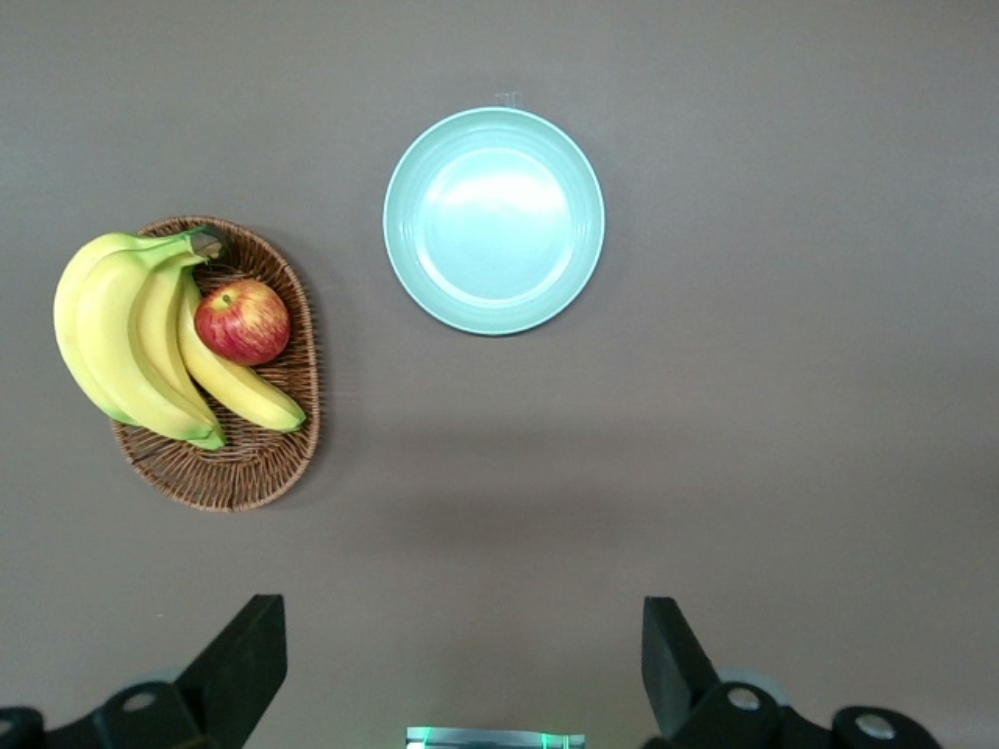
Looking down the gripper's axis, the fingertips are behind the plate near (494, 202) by 40.7 cm.
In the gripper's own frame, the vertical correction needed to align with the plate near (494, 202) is 19.1 cm up.
